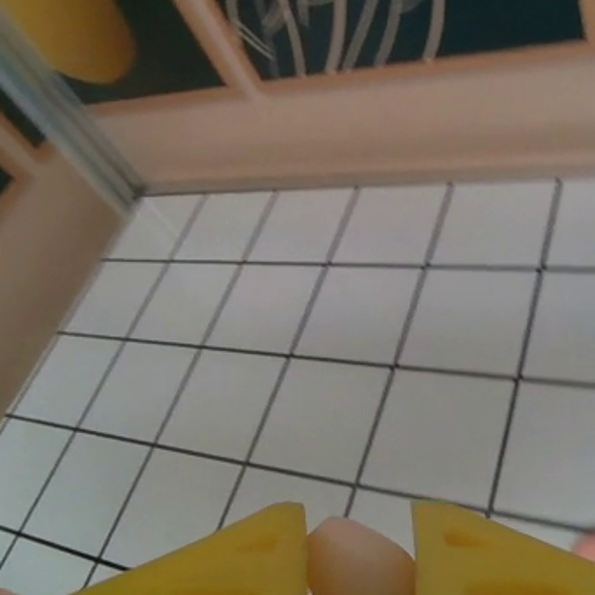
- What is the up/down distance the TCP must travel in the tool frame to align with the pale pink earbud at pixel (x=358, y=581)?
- down 0.5cm
